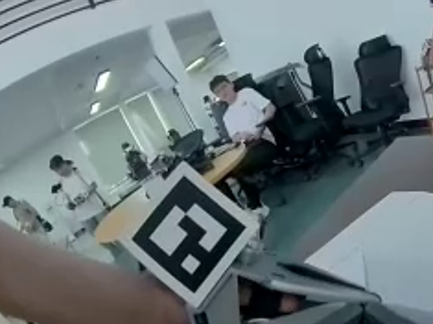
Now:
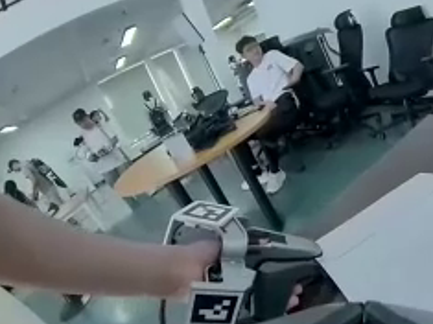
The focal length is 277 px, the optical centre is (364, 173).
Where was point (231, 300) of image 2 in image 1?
moved
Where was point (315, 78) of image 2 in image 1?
[289, 112]
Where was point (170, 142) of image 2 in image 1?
[148, 185]
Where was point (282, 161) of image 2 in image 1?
[263, 196]
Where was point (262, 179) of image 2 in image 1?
hidden
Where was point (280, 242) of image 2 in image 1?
moved
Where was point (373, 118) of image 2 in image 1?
[349, 147]
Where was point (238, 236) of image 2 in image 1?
moved
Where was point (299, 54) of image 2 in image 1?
[272, 90]
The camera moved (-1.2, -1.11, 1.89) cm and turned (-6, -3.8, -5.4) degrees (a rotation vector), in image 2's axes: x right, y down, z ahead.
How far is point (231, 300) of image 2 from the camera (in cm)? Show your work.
In image 1: it moved, so can't triangulate
Estimated depth ≈ 24.3 cm
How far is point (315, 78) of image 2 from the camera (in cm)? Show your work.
In image 1: (289, 112)
Lens distortion: small
With the camera's turn undone = (289, 112) rotated by (6, 3.8, 5.4) degrees = (314, 76)
Parallax in y = 76 - 78 = -2 px, too small to triangulate
Estimated depth ≈ 287.9 cm
